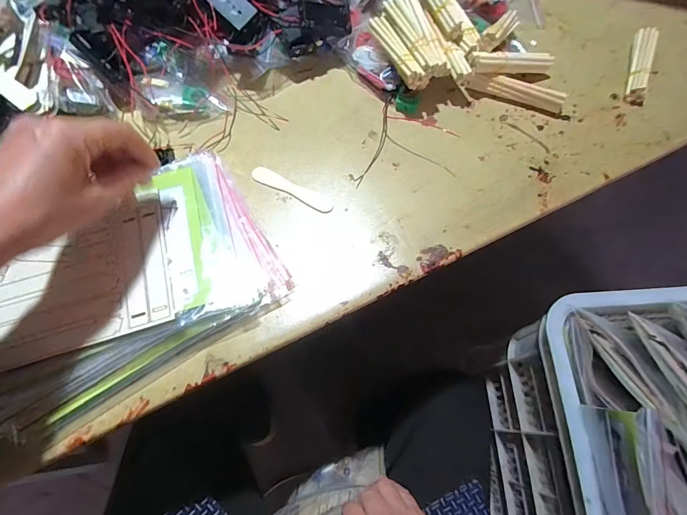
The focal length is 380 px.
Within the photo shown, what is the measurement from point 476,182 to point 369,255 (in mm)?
136

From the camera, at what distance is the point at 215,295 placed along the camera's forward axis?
30.6 centimetres

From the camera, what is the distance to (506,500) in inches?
21.33

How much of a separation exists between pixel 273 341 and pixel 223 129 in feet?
0.795

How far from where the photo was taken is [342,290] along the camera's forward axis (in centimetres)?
33.4

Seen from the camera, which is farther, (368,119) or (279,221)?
(368,119)

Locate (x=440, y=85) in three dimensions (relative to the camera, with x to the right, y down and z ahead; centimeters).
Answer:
(10.9, -19.4, 42.4)

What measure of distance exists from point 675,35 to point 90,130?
637 millimetres

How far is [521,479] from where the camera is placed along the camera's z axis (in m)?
0.496

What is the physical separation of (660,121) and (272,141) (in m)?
0.419

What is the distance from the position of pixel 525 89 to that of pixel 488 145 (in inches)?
2.99

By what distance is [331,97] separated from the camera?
42.9 cm

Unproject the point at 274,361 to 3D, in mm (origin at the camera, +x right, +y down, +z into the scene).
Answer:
(-176, 268, 971)

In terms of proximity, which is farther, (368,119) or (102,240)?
(368,119)

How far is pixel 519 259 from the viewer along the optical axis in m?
1.297

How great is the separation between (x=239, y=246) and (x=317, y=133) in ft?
0.525

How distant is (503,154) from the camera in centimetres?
39.3

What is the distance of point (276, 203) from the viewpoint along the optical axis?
1.220 feet

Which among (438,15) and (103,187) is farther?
(438,15)

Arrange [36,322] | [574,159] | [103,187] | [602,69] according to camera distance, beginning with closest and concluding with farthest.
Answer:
1. [103,187]
2. [36,322]
3. [574,159]
4. [602,69]

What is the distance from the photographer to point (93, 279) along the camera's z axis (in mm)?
310

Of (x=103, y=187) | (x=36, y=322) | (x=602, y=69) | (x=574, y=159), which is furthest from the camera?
(x=602, y=69)

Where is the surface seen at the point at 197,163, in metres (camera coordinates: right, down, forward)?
(-0.141, -0.091, 0.365)
